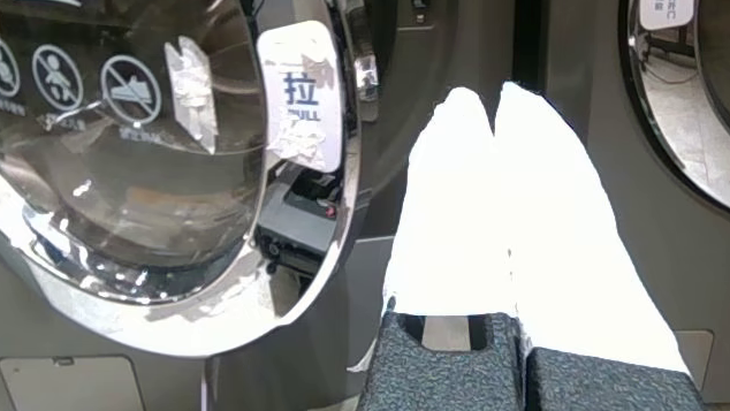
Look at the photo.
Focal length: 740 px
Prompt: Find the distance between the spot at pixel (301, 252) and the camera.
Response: approx. 526 mm

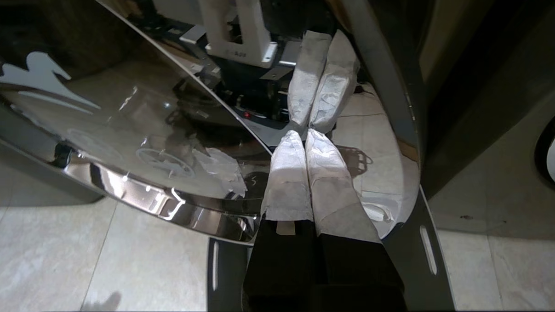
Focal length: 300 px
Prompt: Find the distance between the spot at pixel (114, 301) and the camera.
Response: approx. 732 mm

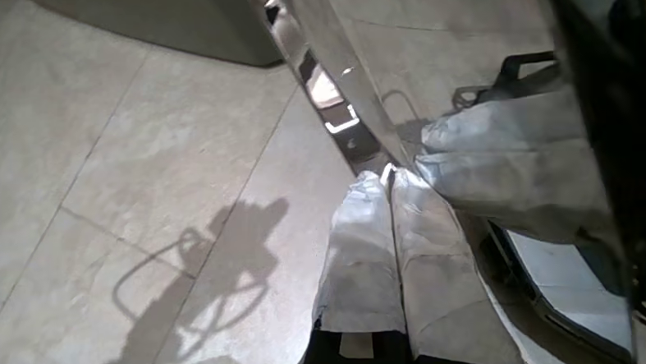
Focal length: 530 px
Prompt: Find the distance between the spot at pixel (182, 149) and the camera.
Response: approx. 980 mm

